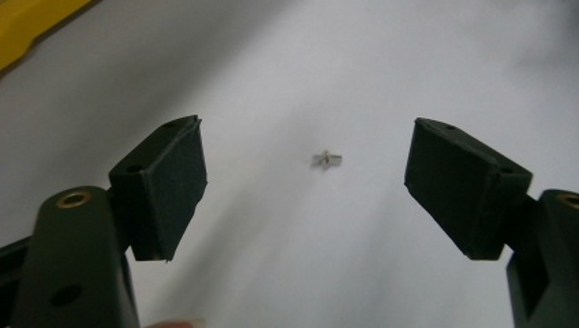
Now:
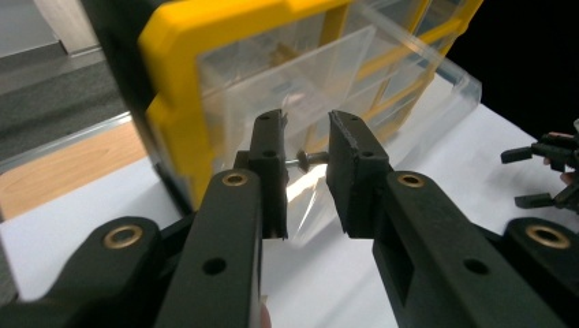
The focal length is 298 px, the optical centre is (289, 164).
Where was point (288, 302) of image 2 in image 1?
out of view
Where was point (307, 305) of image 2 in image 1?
out of view
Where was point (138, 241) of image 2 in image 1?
on the gripper
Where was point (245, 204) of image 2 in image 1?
on the gripper
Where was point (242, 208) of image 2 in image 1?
on the gripper
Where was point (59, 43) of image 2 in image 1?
out of view
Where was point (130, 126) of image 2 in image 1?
out of view
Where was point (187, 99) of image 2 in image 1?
out of view
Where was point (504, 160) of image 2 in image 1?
out of view
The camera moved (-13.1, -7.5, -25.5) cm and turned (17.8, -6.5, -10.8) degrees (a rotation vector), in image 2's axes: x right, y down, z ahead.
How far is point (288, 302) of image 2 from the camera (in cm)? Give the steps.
In image 1: out of view, so can't triangulate
Estimated depth ≈ 35.8 cm
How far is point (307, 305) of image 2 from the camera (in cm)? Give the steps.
In image 1: out of view, so can't triangulate
Estimated depth ≈ 35.9 cm
